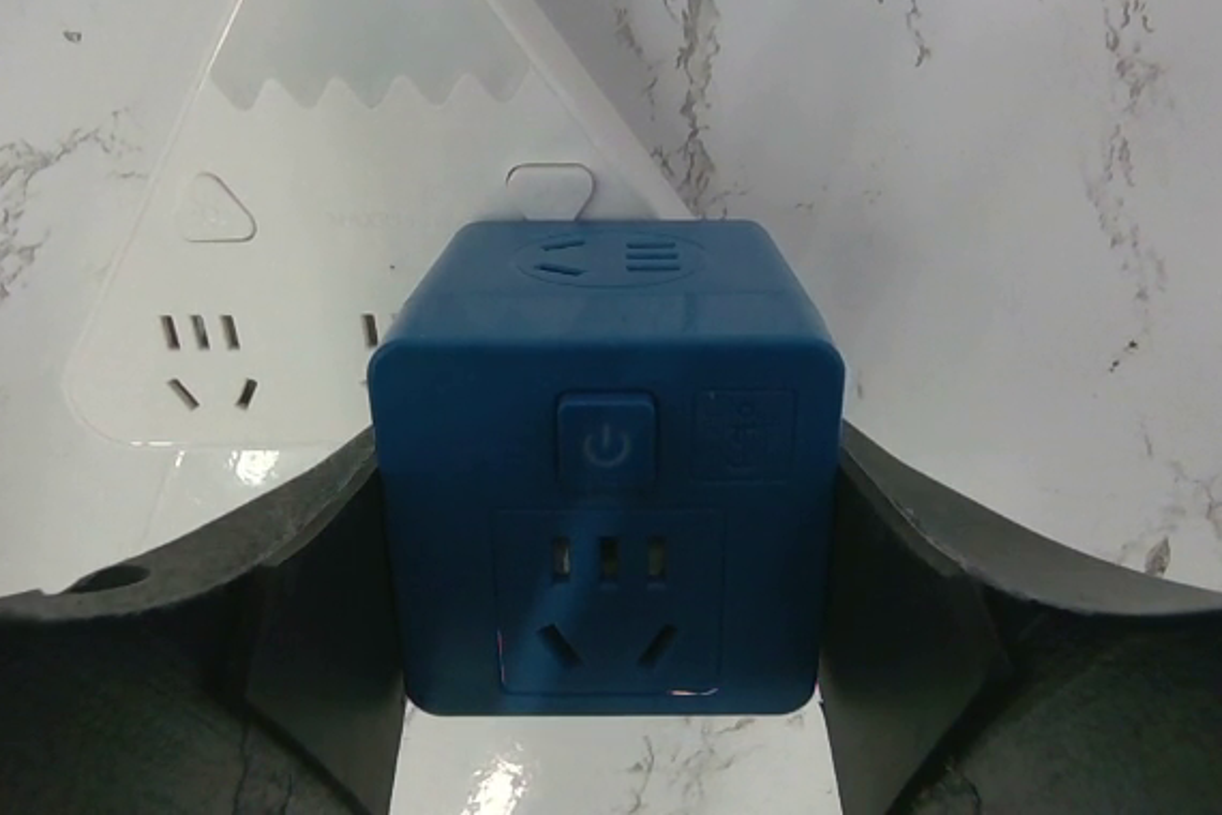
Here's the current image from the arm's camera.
Q: If a caption for this image read 'the white power strip at [391, 97] is on the right, the plug at [605, 397] is on the left', would the caption contain an error? Format: JSON
A: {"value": "yes"}
Q: Would a robot be mistaken if it reported that the plug at [605, 397] appears left of the white power strip at [391, 97] in the camera image? Format: JSON
A: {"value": "yes"}
Q: In a depth map coloured red for near and blue for far, would the plug at [605, 397] be bluer than the white power strip at [391, 97]? Format: JSON
A: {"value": "no"}
Q: Suppose a radar at the camera lens pinged once. Would the echo off the plug at [605, 397] arrive before the echo off the white power strip at [391, 97]? Format: JSON
A: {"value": "yes"}
